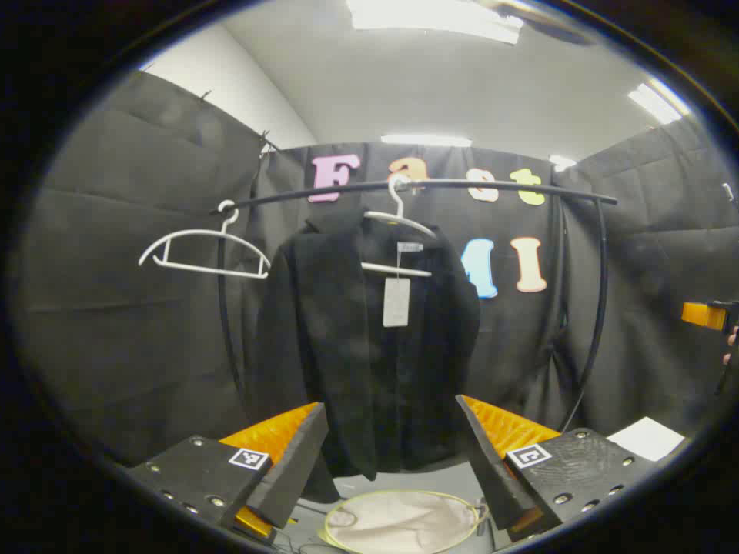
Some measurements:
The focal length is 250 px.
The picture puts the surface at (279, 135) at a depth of 223.8 cm.
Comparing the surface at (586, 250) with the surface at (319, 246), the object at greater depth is the surface at (586, 250).
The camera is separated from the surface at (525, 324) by 100.4 cm.
